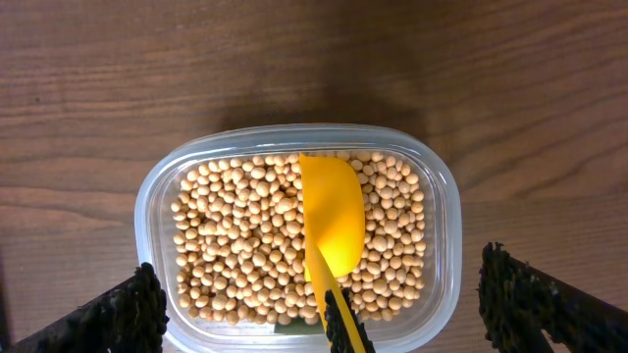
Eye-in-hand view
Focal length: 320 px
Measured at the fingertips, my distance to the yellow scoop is 62 millimetres.
